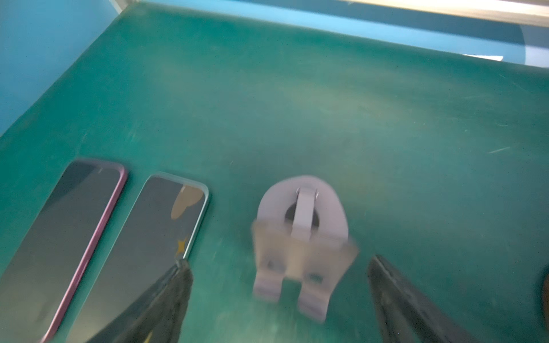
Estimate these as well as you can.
If I wanted my jaws lined up with the phone at <46, 280>, how far would I slide sideways (mm)?
Answer: Close to 207 millimeters left.
Depth of the phone at <46, 280> from the viewer (mm)?
Answer: Somewhere near 175 millimeters.
Along the gripper frame's vertical axis, how far is the phone at <46, 280> from where the gripper points (mm)?
Answer: Nudge it 85 millimeters down.
